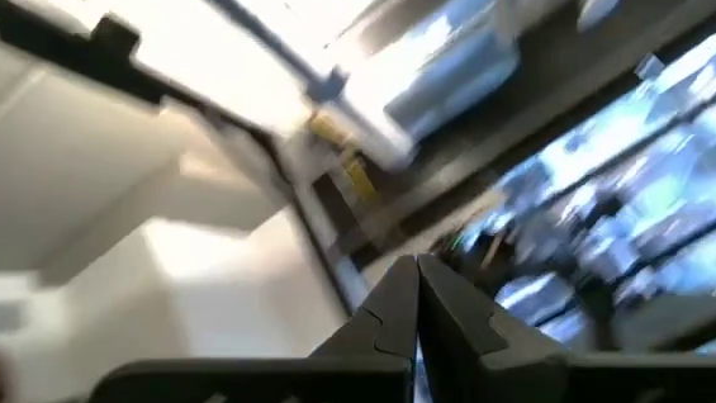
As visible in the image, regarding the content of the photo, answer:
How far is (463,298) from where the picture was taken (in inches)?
3.05

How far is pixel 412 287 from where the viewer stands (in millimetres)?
84

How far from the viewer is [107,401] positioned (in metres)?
0.038

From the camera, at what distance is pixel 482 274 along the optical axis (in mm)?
636

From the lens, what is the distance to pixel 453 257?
71.6cm

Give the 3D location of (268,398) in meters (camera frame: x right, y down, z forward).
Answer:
(-0.008, 0.018, 0.037)

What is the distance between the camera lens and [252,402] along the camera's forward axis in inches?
1.46

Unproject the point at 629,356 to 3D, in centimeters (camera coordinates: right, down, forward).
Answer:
(2.4, 1.4, 3.5)

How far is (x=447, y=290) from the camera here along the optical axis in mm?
81

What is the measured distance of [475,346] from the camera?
6.0 centimetres

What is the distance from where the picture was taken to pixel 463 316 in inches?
2.76
